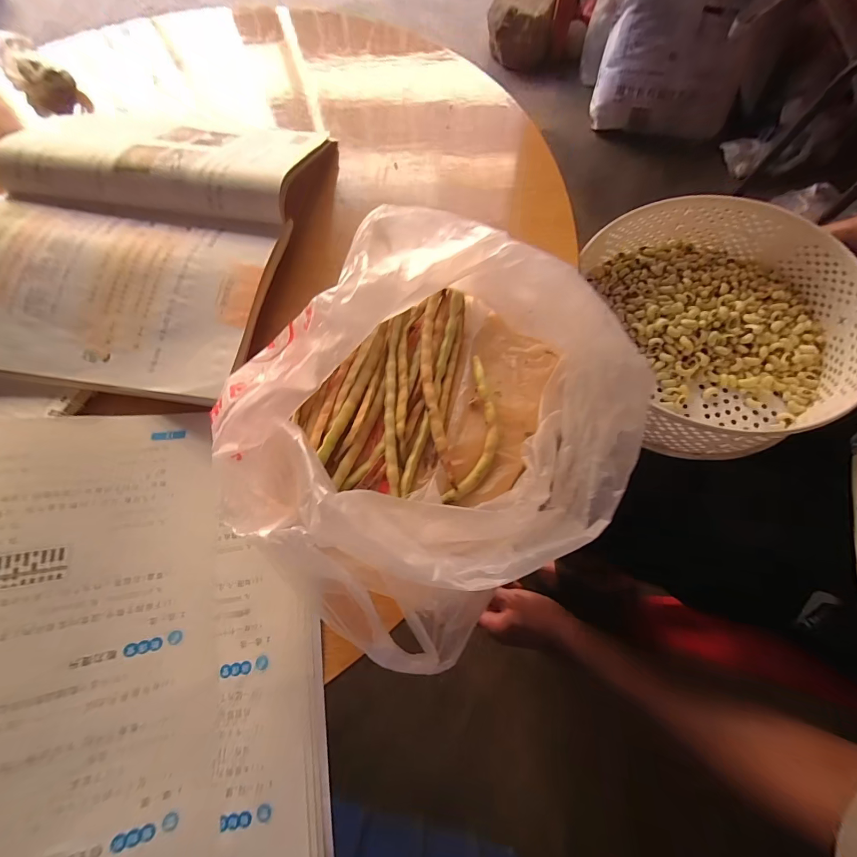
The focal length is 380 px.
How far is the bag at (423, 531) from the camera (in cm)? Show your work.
Edge pixels: (582, 275), (287, 573)
Real size ≈ 24.4 cm
Apparent size = √((582 − 287)² + (573 − 275)²) = 419 px
Depth = focal length × real size / apparent size = 380 × 24.4 / 419 = 22.1 cm
